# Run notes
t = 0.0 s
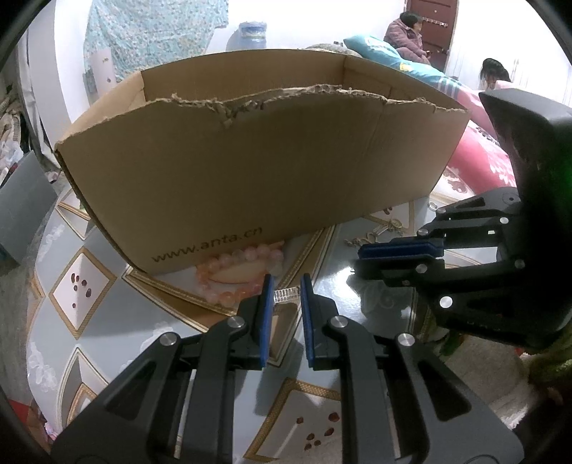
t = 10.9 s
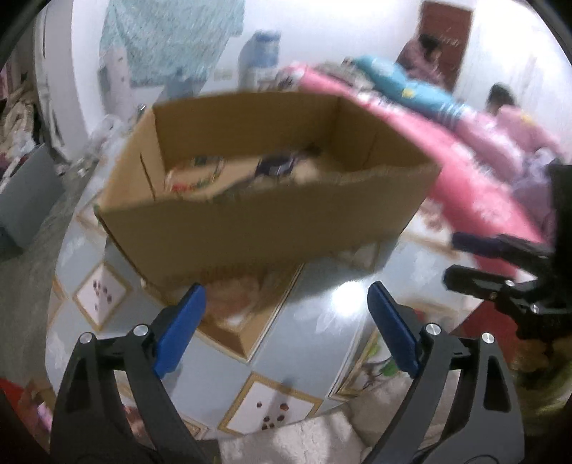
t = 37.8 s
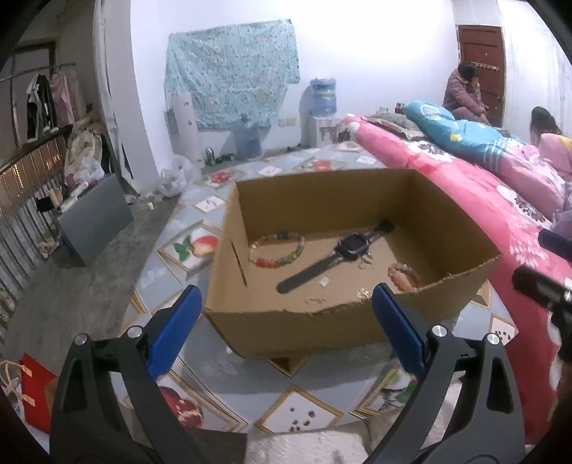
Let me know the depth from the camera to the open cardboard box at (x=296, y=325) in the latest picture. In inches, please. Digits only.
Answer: 6.2
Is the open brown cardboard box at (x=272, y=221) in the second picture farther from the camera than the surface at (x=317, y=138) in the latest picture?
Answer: no
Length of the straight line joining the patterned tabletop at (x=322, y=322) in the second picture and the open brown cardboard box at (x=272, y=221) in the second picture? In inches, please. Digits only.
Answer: 4.1
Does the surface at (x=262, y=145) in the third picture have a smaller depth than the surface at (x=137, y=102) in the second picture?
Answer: no
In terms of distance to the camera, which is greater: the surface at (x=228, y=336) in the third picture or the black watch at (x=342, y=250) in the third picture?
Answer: black watch at (x=342, y=250) in the third picture
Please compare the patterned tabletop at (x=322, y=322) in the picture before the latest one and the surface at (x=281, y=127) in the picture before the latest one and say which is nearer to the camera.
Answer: patterned tabletop at (x=322, y=322) in the picture before the latest one
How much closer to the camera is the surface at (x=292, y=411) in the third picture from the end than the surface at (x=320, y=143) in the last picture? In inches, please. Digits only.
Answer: 77.5
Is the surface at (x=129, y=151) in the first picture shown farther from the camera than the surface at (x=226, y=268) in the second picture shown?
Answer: no
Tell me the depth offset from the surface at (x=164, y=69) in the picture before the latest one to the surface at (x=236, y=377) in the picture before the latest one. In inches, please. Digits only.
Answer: -47.8
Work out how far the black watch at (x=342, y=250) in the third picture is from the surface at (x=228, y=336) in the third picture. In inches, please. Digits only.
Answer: 8.4
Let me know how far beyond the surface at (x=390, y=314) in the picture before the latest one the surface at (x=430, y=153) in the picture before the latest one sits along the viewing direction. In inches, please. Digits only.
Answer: 4.2
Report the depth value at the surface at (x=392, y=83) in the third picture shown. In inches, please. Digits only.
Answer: 74.4
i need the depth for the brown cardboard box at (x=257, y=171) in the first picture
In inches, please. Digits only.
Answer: 4.1
